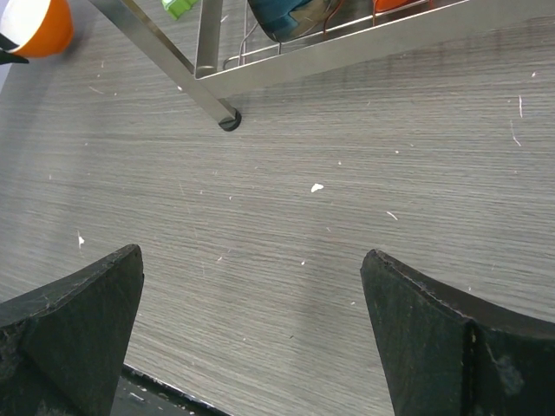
From this vantage point, how far off is the spot at pixel (262, 347)? (in cm) No need to be exact. -> 29 cm
From this vantage point, how far off is the spot at pixel (448, 338)? (in cm) No need to be exact. -> 8 cm
From this vantage point, how far off is the spot at pixel (293, 381)? (in cm) No need to be exact. -> 27 cm
From this vantage point, how far off is the spot at pixel (205, 382)? (in cm) No need to be exact. -> 30 cm
